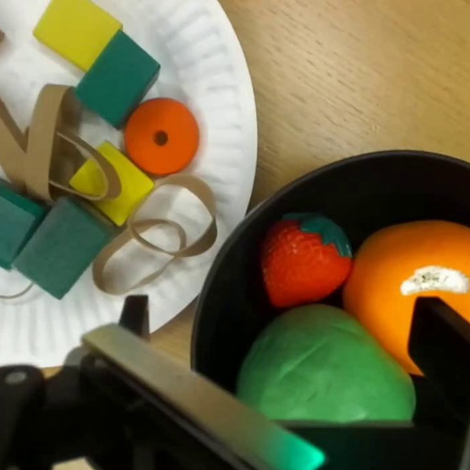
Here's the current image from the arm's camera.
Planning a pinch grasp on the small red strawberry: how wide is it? About 42 mm across.
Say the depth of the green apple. Around 198 mm.
